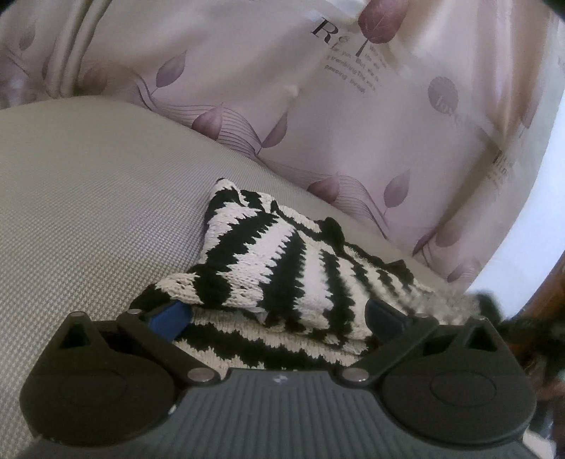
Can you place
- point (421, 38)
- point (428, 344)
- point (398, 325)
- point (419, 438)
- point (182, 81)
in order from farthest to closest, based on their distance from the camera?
1. point (182, 81)
2. point (421, 38)
3. point (398, 325)
4. point (428, 344)
5. point (419, 438)

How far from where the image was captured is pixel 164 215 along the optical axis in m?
0.200

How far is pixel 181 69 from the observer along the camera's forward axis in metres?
0.394

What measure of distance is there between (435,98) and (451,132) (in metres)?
0.081

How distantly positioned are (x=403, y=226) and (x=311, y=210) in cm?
24.7

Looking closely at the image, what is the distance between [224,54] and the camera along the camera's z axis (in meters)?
0.378

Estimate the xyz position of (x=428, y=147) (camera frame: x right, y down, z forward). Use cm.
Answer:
(29.1, -16.7, 42.8)

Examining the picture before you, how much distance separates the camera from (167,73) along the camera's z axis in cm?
39.7

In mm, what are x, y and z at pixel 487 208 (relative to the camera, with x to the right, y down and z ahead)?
(468, -58, 450)

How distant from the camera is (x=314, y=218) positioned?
373 millimetres

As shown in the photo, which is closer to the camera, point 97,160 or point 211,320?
point 211,320

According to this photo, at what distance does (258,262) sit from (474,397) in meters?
0.144

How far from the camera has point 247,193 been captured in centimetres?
29.2

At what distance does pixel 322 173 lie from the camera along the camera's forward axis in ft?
1.498

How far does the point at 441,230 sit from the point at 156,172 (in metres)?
0.561

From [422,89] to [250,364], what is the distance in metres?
0.486

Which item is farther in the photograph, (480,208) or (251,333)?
(480,208)

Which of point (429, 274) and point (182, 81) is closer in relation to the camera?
point (182, 81)

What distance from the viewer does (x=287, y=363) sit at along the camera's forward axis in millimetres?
145

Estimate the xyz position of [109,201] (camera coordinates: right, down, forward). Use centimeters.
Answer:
(-13.0, -2.6, 17.4)

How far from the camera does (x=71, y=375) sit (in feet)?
0.147

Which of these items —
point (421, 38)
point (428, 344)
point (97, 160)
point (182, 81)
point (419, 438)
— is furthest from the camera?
point (182, 81)

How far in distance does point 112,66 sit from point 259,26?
0.293 meters
